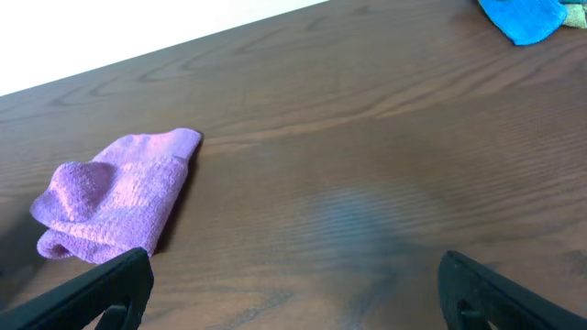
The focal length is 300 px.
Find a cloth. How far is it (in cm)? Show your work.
Location: (103, 206)
Edge pixels: (31, 211), (180, 189)
Apparent size = sqrt((180 - 31)^2 + (211 - 189)^2) = 151 px
Physical size ≈ 15.9 cm
Depth = focal length * physical size / apparent size = 300 * 15.9 / 151 = 31.6 cm
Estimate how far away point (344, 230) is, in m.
0.269
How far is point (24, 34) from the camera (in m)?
0.593
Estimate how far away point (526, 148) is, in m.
0.274
